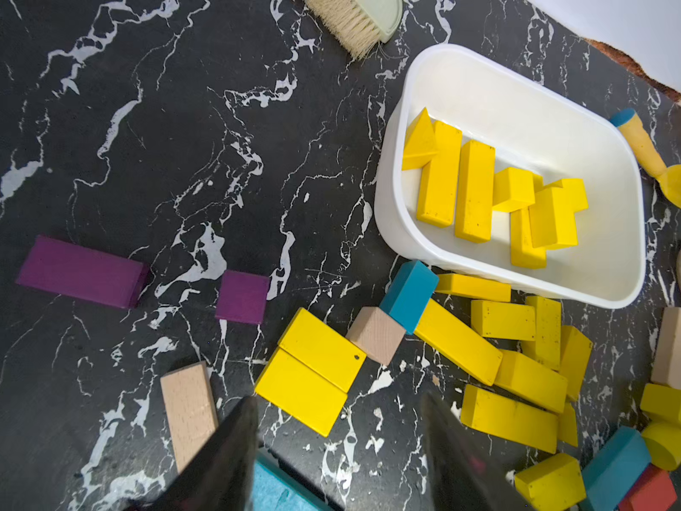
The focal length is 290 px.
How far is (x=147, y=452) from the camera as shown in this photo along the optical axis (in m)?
0.18

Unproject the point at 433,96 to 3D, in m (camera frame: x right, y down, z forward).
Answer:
(0.084, -0.134, 0.255)

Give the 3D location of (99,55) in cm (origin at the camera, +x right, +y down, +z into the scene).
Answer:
(-17.8, -13.9, 20.9)

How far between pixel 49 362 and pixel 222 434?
18.4cm

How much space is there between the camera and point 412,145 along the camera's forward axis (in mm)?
236

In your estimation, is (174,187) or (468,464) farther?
(174,187)

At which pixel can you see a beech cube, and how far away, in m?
(376, 337), 0.206 m

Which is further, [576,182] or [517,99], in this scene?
[576,182]

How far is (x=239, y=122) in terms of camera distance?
23.1cm

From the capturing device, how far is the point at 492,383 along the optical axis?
0.798 ft

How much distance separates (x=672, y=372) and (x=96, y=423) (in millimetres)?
520

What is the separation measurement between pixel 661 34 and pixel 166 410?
0.69 m

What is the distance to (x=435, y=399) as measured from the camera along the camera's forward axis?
3.54 inches

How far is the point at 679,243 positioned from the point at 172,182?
0.59 m

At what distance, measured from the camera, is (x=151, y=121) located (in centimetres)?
21.3

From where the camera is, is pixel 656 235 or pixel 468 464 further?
pixel 656 235

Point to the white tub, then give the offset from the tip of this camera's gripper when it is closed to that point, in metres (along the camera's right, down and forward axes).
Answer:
(517,110), offset (0.161, -0.172, 0.160)

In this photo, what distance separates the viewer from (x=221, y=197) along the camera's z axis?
0.22 m

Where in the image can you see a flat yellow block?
(309, 371)

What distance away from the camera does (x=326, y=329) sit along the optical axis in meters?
0.21
